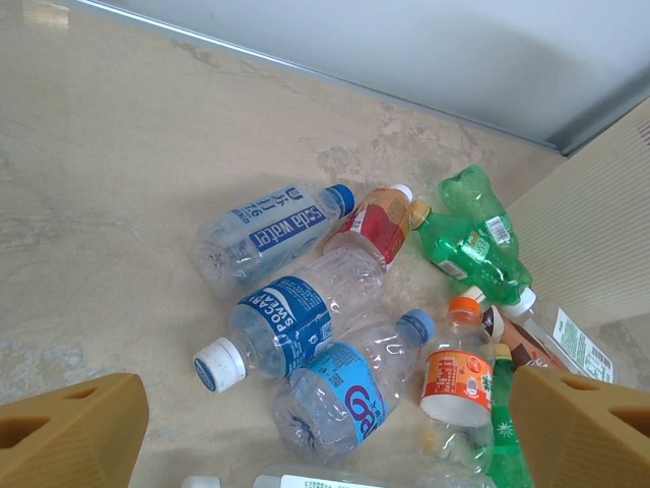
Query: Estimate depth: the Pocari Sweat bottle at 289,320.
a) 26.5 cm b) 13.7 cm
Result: a)
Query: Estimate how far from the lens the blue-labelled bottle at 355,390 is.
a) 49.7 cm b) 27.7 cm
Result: b)
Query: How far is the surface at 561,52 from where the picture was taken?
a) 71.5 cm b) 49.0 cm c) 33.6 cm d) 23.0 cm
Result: a)
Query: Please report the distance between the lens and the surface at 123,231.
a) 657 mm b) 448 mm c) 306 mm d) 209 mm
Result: c)
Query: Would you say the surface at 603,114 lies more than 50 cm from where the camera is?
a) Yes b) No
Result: a)
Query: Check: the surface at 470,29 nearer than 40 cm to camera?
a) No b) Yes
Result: a)
